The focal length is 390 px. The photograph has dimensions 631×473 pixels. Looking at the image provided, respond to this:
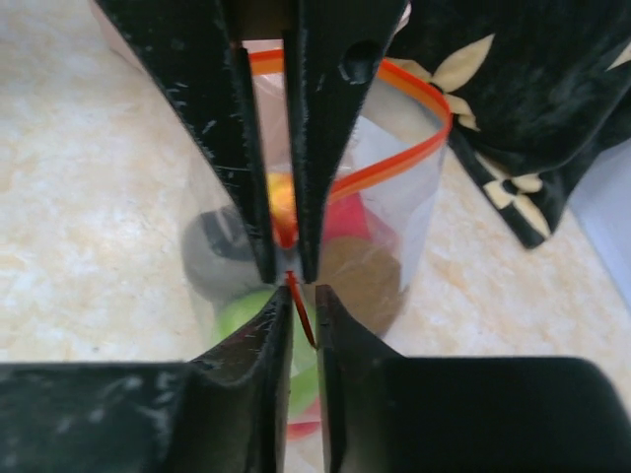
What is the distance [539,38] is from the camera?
1.324ft

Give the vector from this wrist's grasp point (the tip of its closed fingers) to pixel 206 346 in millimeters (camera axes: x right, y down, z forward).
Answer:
(-91, 73, 187)

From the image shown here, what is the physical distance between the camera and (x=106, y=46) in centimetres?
43.8

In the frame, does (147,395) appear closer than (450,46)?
Yes

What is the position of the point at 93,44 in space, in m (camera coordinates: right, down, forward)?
(-0.253, -0.222, 0.434)

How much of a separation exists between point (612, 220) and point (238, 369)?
25.03 inches

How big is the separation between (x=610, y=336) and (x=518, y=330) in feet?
0.466

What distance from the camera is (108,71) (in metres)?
0.425

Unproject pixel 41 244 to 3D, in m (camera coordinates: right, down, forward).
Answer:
(-0.237, 0.004, 0.331)

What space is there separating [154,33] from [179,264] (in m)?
0.317

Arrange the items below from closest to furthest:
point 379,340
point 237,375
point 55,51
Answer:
point 237,375
point 379,340
point 55,51

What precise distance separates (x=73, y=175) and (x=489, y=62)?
1.495ft

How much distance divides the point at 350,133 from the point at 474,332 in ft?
1.294

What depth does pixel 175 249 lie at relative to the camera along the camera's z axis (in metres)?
0.363

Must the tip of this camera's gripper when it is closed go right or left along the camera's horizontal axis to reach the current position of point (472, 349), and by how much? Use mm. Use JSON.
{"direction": "right", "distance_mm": 172}

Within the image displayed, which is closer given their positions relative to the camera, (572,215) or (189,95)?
(189,95)

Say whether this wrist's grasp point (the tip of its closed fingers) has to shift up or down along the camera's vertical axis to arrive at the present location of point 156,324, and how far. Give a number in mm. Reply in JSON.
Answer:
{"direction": "down", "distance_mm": 53}

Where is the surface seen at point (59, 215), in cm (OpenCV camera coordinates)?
(-23.1, -2.2, 34.6)

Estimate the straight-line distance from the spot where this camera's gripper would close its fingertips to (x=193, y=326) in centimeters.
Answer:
22.3

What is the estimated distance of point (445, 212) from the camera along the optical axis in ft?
1.582

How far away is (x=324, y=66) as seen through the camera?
0.072m

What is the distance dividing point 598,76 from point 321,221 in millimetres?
472

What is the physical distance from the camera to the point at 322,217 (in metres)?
0.109

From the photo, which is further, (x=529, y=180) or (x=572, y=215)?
(x=572, y=215)

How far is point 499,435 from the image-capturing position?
3.1cm

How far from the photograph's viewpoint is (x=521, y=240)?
49.5cm

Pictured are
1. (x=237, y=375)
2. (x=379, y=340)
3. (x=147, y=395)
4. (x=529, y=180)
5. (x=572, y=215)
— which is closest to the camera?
(x=147, y=395)
